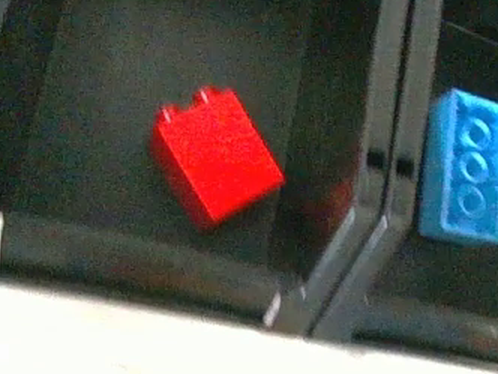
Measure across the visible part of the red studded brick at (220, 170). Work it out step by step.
True span ≈ 4.1 cm
Endpoints: (184, 108), (243, 207)
Span in pixels = √((243 - 184)² + (207 - 108)²) = 115 px
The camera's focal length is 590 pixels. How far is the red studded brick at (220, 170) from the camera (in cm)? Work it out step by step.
Depth = focal length × true span / span in pixels = 590 × 4.1 / 115 = 21.0 cm
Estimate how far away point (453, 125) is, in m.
0.261
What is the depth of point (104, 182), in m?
0.224
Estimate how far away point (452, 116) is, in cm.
26.0
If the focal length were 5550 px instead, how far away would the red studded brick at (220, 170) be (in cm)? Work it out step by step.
Depth = focal length × true span / span in pixels = 5550 × 4.1 / 115 = 197.9 cm
